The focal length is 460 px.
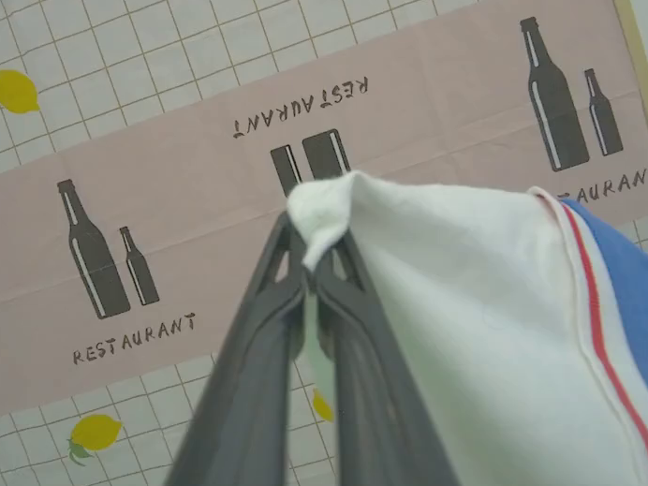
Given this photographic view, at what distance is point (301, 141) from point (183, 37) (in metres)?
0.19

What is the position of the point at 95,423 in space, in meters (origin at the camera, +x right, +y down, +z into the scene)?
(-0.306, 0.241, 0.610)

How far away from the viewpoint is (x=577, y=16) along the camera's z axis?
1.734ft

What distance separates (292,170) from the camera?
0.55m

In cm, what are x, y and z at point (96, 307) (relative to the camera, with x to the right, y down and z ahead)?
(-29.4, 8.4, 58.0)

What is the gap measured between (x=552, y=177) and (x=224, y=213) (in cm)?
40.3

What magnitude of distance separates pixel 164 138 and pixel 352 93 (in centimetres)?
23.8

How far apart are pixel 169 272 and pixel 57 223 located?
0.519 ft

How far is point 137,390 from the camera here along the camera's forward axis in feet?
1.98

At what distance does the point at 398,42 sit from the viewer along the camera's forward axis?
1.733 ft

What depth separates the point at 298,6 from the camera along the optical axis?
51.6 cm

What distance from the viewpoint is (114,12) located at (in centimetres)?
51.0

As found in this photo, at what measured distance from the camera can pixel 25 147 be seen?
0.54 meters

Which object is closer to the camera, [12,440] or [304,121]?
[304,121]

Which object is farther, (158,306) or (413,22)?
(158,306)

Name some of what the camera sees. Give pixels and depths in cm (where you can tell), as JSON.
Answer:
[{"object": "white sleeve", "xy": [470, 319]}, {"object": "tablecloth", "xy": [67, 38], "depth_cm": 51.4}]

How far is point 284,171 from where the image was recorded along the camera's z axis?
55.4 cm
